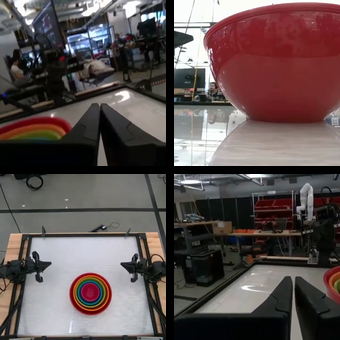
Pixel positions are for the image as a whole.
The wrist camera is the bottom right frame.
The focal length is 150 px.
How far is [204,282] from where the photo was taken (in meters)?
2.646

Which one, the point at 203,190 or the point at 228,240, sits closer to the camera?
the point at 228,240

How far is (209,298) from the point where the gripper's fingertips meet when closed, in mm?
464

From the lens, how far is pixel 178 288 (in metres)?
2.652

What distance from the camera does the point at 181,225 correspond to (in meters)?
3.331

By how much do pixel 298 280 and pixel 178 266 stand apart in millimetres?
4087

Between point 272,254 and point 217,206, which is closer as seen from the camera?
point 272,254

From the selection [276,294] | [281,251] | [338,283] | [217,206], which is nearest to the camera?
[276,294]

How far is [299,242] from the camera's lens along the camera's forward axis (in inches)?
147.34

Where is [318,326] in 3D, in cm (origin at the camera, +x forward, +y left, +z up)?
(5.9, -2.6, -2.9)

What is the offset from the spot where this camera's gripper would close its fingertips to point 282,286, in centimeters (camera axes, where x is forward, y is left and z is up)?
(-2.0, 1.4, 0.3)

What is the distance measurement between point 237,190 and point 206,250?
293.4 centimetres

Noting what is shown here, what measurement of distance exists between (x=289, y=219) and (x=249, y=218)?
4.092 feet

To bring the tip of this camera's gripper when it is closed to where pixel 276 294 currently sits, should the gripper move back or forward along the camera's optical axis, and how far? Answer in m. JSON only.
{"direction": "back", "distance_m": 0.031}

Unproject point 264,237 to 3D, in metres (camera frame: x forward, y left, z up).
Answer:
(3.228, -0.172, 0.409)

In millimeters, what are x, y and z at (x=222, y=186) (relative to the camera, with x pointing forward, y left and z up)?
(5085, 1101, 2292)

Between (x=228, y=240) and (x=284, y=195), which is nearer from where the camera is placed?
(x=284, y=195)

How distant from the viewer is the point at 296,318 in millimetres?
372

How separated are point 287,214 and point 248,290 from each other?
11.748 ft

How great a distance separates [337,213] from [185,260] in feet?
8.752

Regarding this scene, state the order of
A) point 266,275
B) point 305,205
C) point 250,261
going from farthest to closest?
1. point 250,261
2. point 305,205
3. point 266,275

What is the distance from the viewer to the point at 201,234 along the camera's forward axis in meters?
3.742

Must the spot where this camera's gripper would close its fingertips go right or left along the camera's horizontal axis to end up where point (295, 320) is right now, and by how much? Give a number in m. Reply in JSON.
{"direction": "right", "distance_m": 0.070}

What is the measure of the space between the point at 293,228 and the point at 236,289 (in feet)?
10.555

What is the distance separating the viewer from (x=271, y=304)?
0.213 feet

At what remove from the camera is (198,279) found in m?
2.715

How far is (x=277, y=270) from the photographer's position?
28.30 inches
